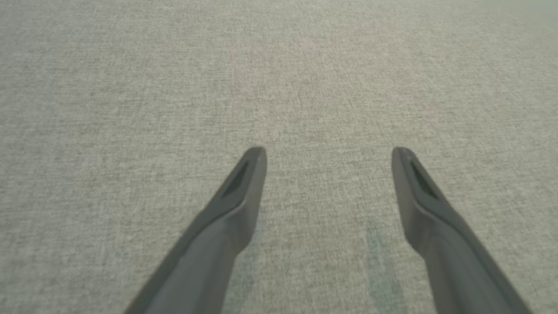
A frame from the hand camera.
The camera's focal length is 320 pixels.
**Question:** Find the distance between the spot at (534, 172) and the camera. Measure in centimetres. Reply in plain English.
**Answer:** Looking through the camera, the spot at (534, 172) is about 14.1 centimetres away.

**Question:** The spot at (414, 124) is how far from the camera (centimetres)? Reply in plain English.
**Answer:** Measured from the camera, the spot at (414, 124) is 15.8 centimetres away.

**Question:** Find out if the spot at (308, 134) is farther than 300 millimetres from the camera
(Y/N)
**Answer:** N

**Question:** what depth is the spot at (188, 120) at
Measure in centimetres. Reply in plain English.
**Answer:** The camera is separated from the spot at (188, 120) by 15.3 centimetres.

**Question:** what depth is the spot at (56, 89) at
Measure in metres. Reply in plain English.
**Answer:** The spot at (56, 89) has a depth from the camera of 0.162 metres.

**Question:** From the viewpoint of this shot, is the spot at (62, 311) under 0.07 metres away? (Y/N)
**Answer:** N

